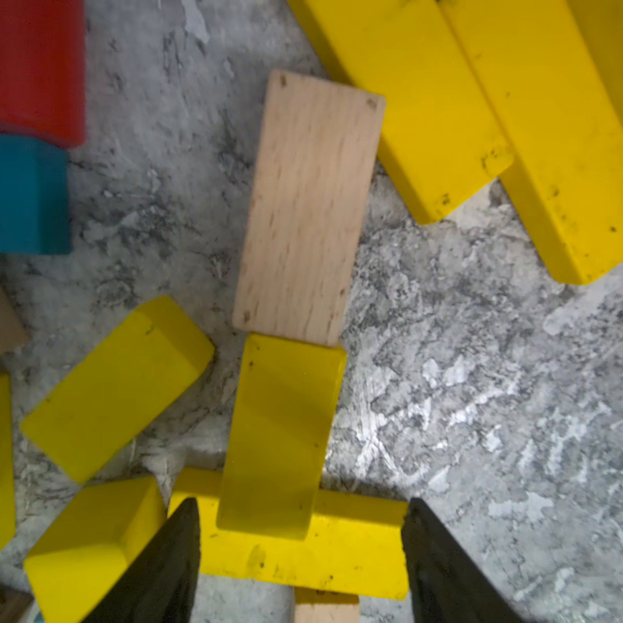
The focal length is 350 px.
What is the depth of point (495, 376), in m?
0.127
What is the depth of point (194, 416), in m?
0.126
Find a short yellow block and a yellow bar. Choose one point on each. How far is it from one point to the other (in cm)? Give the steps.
Short yellow block: pixel (147, 362), depth ≈ 9.7 cm
Yellow bar: pixel (577, 187), depth ≈ 10.1 cm
Difference across the image ≈ 13.2 cm
Depth difference = 10.1 - 9.7 = 0.4 cm
Straight-line distance = √(difference across the image² + depth difference²) = √(13.2² + 0.4²) = 13.2 cm
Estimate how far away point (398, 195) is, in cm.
11.3
